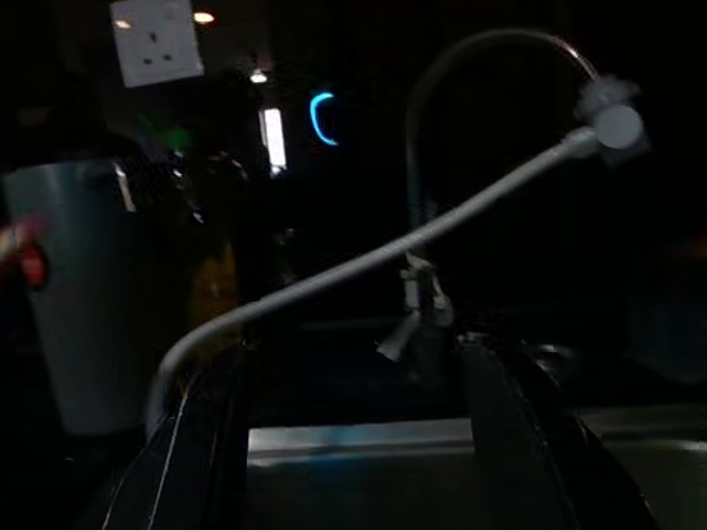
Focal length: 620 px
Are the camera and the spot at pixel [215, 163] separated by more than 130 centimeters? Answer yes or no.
No

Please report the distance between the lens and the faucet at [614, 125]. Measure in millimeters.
442 millimeters, roughly.

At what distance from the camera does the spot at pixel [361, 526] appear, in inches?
Somewhere near 21.9 inches.

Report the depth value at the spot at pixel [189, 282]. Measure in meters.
Roughly 0.596 meters.

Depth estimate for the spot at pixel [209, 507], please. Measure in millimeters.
Its depth is about 68 millimeters.

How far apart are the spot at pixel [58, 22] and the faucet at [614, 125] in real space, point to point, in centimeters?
Just about 54.4 centimeters.

